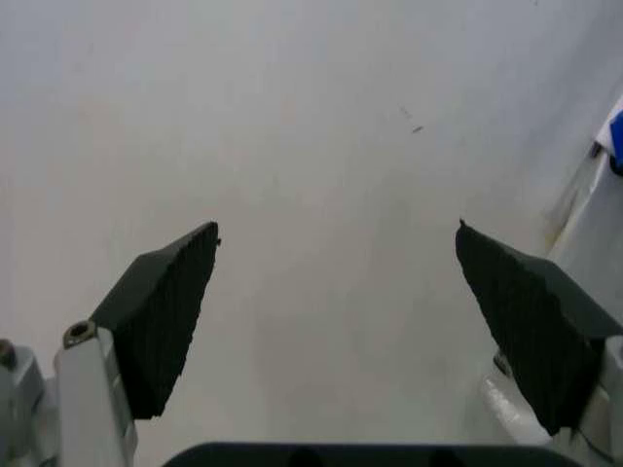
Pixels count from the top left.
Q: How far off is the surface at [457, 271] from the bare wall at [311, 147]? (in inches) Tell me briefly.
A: It's about 8.2 inches.
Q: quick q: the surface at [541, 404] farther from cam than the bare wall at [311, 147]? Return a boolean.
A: False
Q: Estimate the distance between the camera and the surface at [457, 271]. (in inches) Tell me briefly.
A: The surface at [457, 271] sits about 15.1 inches away.
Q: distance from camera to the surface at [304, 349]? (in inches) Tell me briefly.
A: It's 15.9 inches away.
